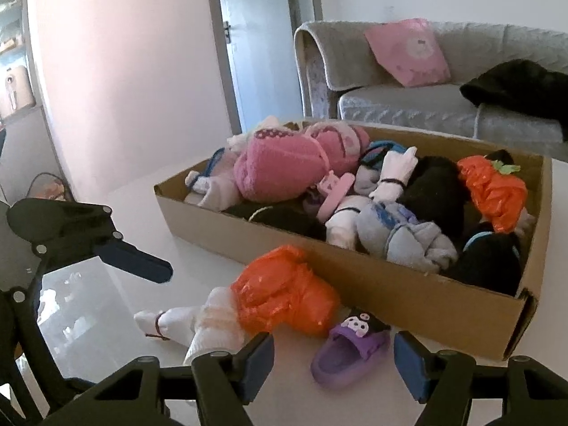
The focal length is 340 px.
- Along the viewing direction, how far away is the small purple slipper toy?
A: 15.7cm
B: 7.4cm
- A
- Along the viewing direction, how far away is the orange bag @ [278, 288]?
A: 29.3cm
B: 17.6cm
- B
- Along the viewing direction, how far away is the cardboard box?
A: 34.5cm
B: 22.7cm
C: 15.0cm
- C
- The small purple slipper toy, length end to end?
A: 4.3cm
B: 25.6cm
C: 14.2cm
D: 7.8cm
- A
